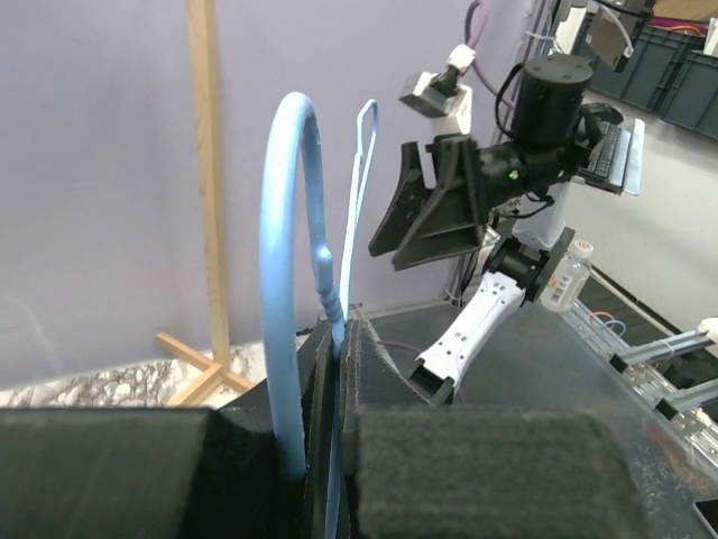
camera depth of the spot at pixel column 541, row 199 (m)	0.546
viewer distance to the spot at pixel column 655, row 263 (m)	2.315
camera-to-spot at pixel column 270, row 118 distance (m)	0.601
